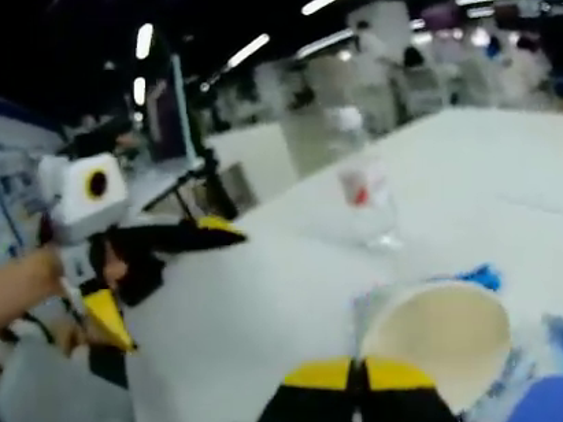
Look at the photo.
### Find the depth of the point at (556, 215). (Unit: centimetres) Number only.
25.1

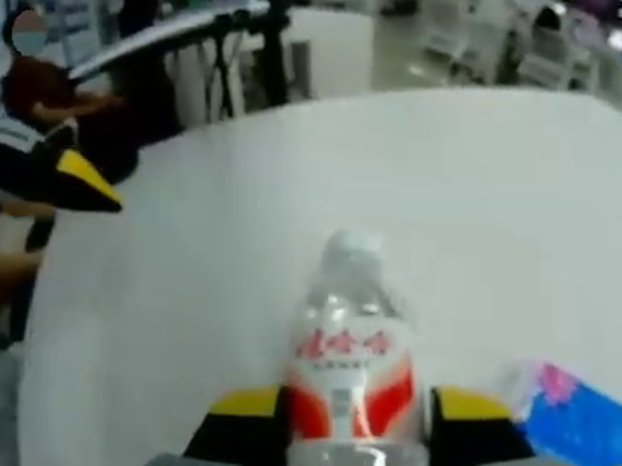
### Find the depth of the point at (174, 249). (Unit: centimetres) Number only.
22.8

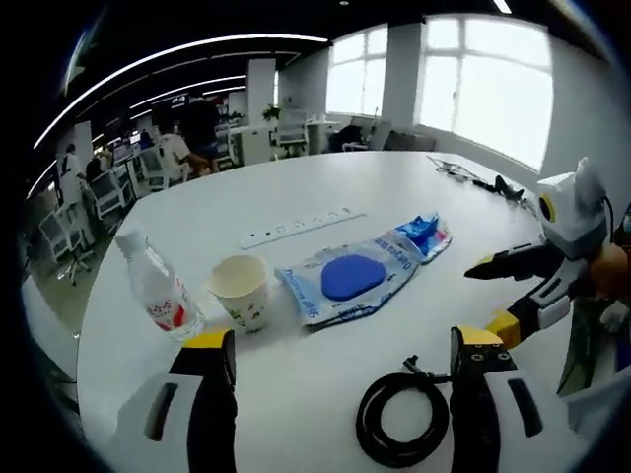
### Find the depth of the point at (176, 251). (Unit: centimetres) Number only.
35.1

